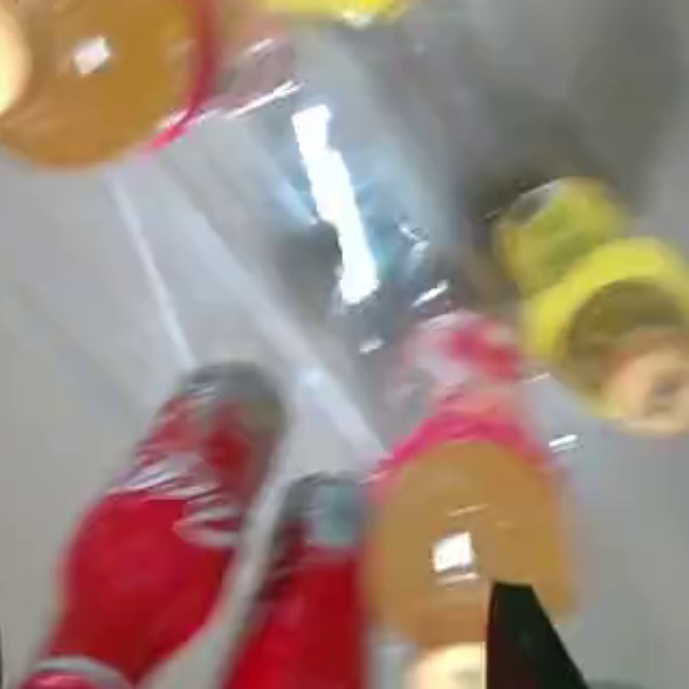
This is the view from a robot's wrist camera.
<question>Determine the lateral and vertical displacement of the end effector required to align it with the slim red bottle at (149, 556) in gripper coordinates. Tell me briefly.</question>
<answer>Go 0.034 m to the left and 0.024 m down.</answer>
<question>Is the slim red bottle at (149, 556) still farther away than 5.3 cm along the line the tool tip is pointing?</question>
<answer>yes</answer>
